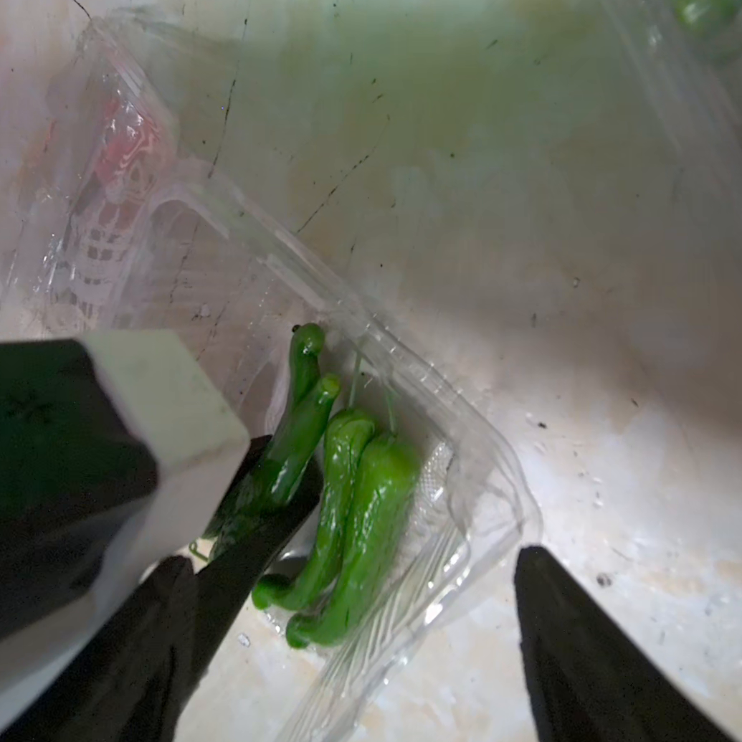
**Robot: what's my move to the container near x=150, y=246 in my own frame, on all axes? Reply in plain English.**
Your fingertips get to the container near x=150, y=246 if you move the hand 9.5 cm left, 1.4 cm up and 15.7 cm forward.

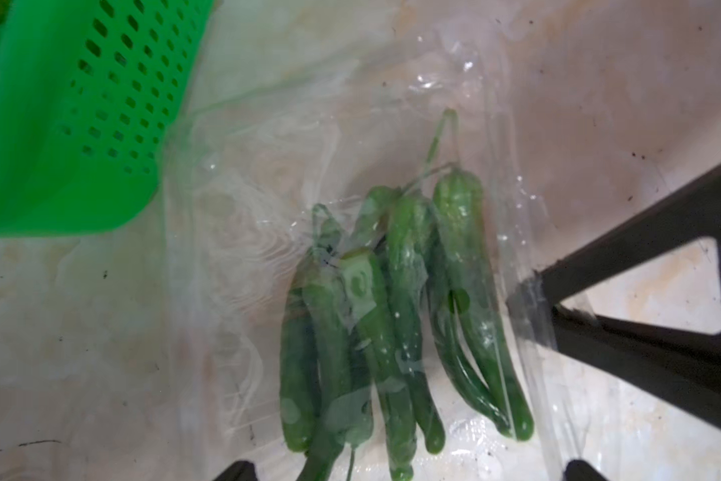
**Robot: what's my move to the green basket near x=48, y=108 in my own frame, on all axes? Reply in plain English.**
Your fingertips get to the green basket if you move the hand 11.7 cm left, 8.7 cm up and 6.1 cm forward.

